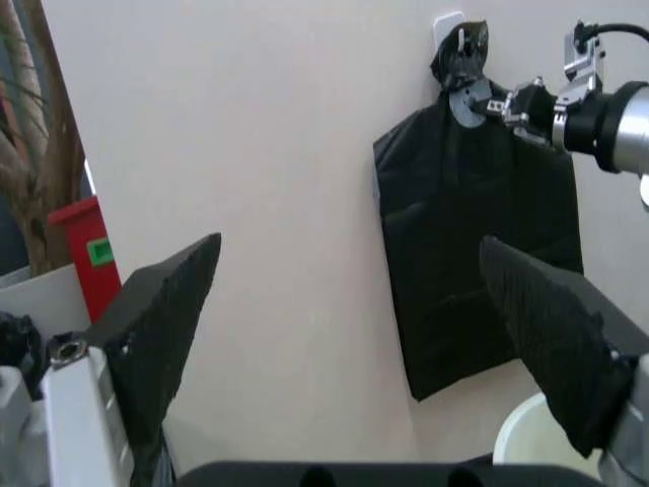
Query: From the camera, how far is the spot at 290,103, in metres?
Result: 0.522 m
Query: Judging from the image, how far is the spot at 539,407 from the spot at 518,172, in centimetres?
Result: 26.2 cm
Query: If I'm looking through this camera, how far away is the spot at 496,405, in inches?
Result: 24.6 in
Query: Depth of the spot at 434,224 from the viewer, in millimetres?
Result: 514 mm
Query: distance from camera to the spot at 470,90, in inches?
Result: 19.5 in
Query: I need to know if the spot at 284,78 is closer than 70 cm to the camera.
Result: Yes
